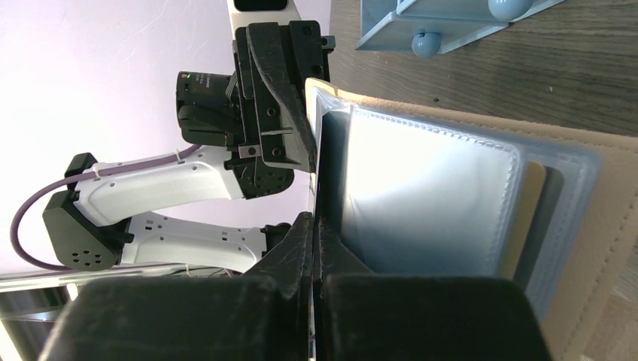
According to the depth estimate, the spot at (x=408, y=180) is 9.7 cm from the camera.
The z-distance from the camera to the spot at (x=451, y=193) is 8.3 cm.
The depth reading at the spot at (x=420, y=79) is 30.3 cm.
